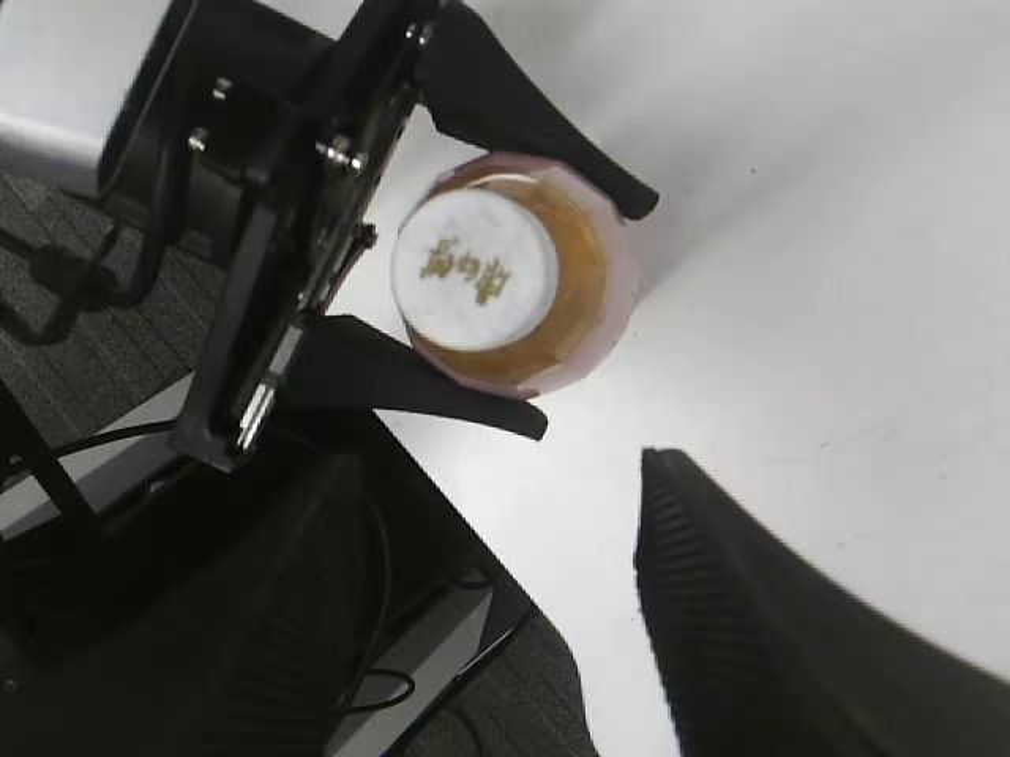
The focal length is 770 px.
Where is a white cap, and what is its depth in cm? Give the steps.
Position in the image: (475, 259)
Opposite edges: (393, 270), (557, 270)
Span in pixels = 557 − 393 = 164 px
Physical span ≈ 3.0 cm
Depth = focal length × physical span ÷ span in pixels = 770 × 3.0 ÷ 164 = 14.1 cm
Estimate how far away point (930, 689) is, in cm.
6.3
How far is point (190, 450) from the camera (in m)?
0.208
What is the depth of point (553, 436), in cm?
36.9
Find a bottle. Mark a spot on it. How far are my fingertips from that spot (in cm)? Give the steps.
Where the fingertips would meet: at (501, 511), depth ≈ 12.1 cm
Bottle: at (516, 272), depth ≈ 13.9 cm
Ahead = object depth − fingertip depth = 13.9 − 12.1 = 1.8 cm
Right of the fingertips ≈ 0.3 cm
Down from the fingertips ≈ -3.9 cm
Total distance = √(ahead² + right² + down²) = √(1.8² + 0.3² + (-3.9)²) = 4.3 cm
